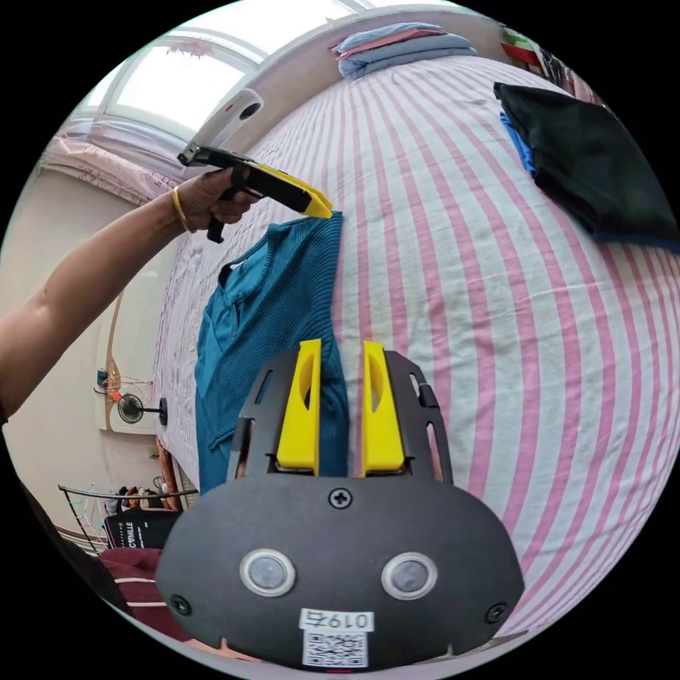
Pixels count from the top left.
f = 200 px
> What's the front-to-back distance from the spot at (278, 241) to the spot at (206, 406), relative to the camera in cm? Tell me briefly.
My estimate is 11.4 cm.
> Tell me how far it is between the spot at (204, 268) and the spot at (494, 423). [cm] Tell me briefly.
roughly 116.7 cm
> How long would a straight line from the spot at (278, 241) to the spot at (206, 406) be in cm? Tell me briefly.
Just about 49.8 cm.
